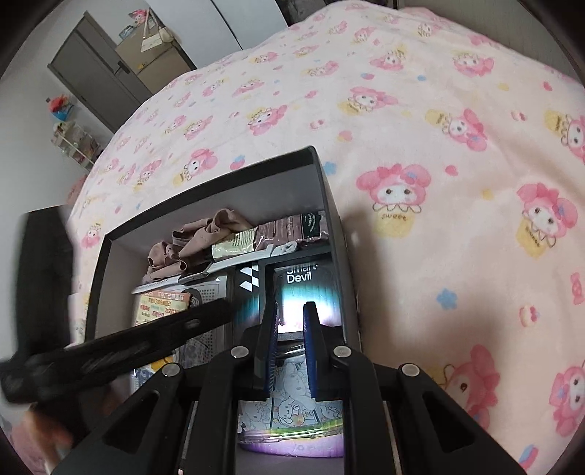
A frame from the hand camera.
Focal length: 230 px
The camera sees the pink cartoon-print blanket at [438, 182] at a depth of 19.8 cm.
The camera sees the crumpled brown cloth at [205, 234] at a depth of 21.8 cm.
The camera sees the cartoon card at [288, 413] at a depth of 13.3 cm.
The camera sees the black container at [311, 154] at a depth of 16.3 cm.
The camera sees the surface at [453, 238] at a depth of 17.2 cm.
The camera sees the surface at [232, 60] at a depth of 61.9 cm.
